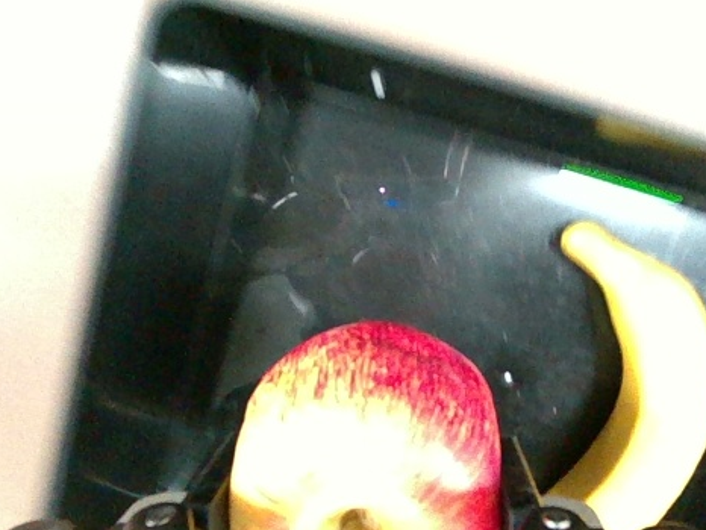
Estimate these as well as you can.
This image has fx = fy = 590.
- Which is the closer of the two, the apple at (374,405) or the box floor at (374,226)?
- The apple.
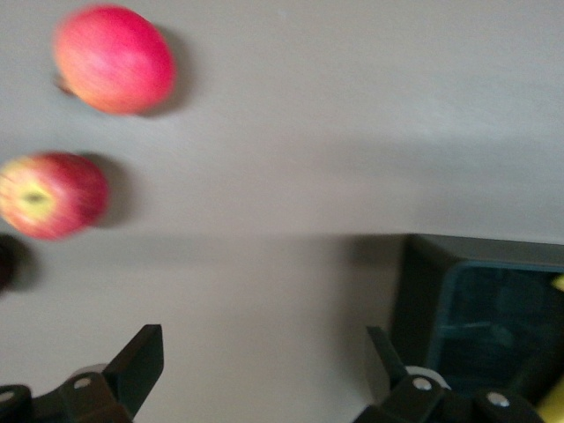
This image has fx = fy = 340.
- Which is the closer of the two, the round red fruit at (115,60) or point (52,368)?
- The round red fruit at (115,60).
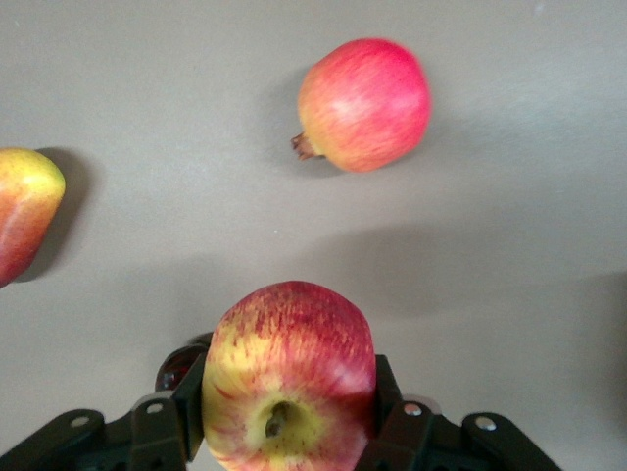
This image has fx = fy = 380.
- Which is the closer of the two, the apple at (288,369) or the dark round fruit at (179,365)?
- The apple.
